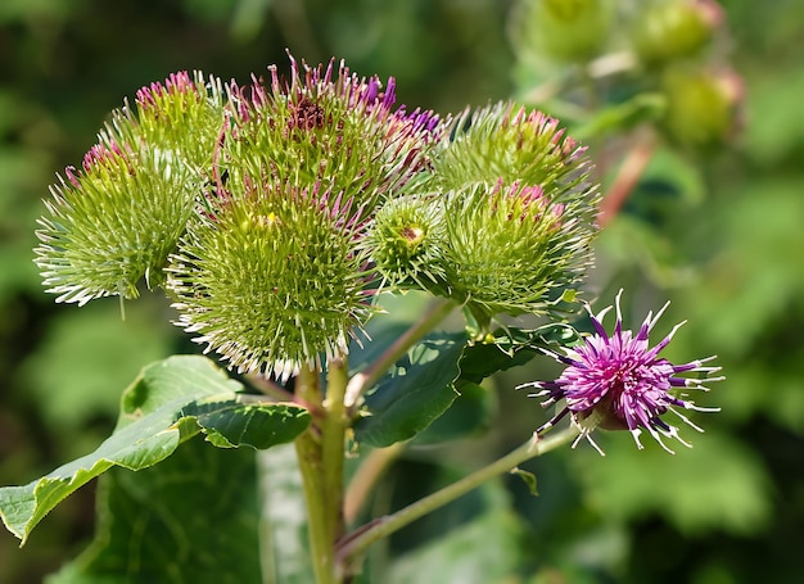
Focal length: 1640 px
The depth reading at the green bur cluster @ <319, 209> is 0.248 meters.
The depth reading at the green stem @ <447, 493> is 0.264 meters.
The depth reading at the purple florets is 0.246 meters.
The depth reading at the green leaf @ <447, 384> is 0.256 meters.
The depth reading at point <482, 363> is 0.260 meters.
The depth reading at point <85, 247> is 0.263 meters.
